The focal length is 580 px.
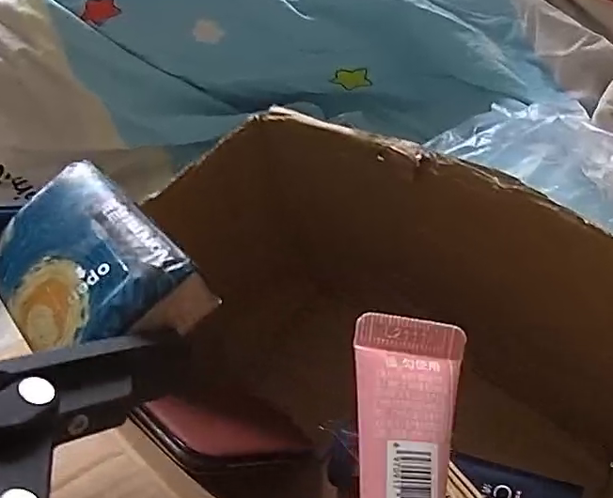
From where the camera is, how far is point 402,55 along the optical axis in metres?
0.467

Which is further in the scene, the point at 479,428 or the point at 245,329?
the point at 245,329

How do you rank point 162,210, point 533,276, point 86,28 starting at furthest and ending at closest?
point 86,28, point 162,210, point 533,276

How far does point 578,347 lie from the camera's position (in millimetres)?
245

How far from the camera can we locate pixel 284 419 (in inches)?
13.42

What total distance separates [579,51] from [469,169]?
0.276 metres

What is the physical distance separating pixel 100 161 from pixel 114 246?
420mm

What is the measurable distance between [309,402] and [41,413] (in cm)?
26.7

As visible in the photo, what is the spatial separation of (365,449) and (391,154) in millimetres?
168

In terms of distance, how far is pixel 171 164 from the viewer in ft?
1.771

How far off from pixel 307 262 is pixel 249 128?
113 mm

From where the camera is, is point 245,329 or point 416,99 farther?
point 416,99

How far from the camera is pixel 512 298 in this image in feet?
0.859

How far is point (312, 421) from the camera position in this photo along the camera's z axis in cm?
33.9

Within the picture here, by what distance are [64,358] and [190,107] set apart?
0.417m

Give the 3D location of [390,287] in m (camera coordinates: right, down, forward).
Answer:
(0.050, 0.023, 0.343)

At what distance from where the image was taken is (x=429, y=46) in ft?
1.499

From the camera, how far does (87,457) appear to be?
182mm

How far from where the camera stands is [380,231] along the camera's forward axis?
1.004 feet

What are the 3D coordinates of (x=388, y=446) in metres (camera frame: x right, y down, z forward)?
(0.016, 0.040, 0.110)

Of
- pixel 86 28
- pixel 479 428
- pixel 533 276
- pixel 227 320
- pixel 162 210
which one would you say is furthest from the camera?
pixel 86 28

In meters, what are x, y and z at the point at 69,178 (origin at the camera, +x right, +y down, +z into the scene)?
(-0.068, -0.023, 0.157)

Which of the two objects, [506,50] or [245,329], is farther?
[506,50]
